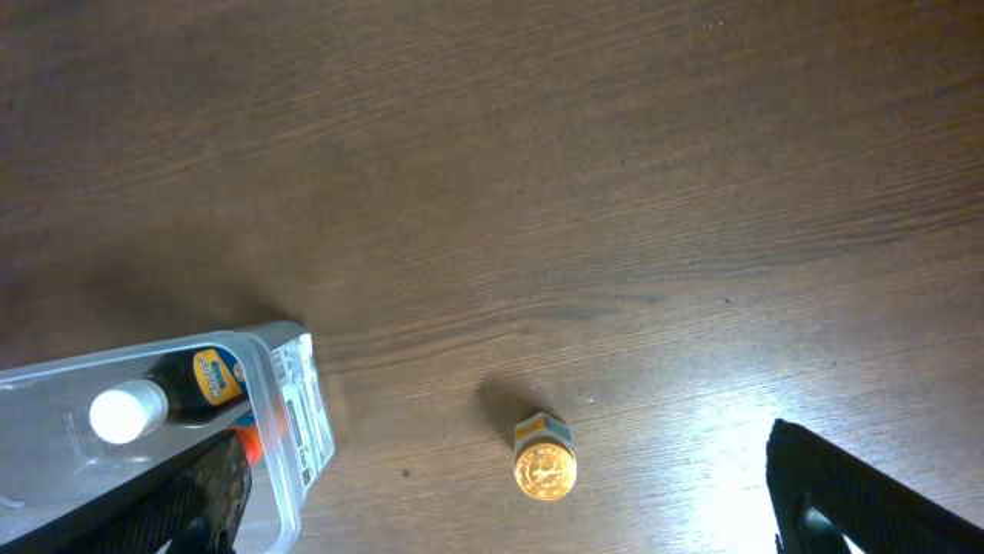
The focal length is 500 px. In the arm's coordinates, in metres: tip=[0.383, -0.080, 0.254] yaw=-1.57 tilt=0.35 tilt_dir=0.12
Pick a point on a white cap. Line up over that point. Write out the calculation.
White cap: at (128, 410)
Where the gripper would land: (505, 296)
Offset right in the image ~ -0.194 m
Offset up in the image ~ -0.048 m
Image right, in the arm's axes = (cos(yaw), sin(yaw)) = (cos(-1.57), sin(-1.57)) = (0.001, -1.000)
Image up, in the arm's axes = (-sin(yaw), cos(yaw)) = (1.000, 0.001)
Move = offset right * image right + offset up * image up = -0.194 * (0.001, -1.000) + (-0.048) * (1.000, 0.001) = (-0.048, 0.194) m
New position = tip + move = (0.383, -0.080) + (-0.048, 0.194) = (0.335, 0.114) m
Length of the move = sqrt((-0.048)**2 + 0.194**2) = 0.200 m
Lined up to begin with (within 0.02 m)? 0.200 >= 0.02, so no
